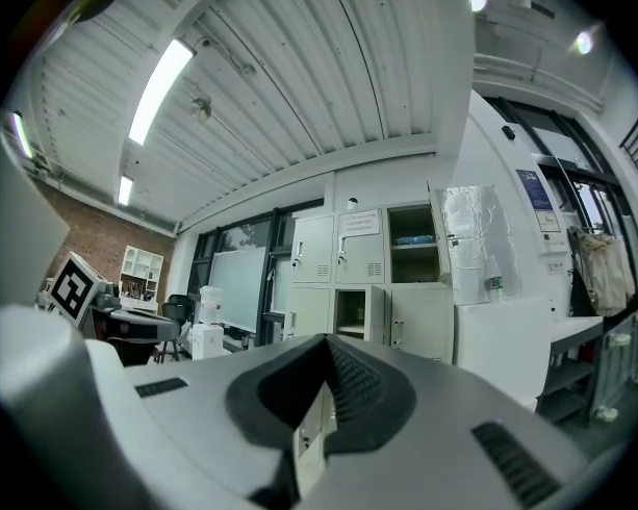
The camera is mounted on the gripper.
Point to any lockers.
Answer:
x=324, y=273
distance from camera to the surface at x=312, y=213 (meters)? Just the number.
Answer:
2.11
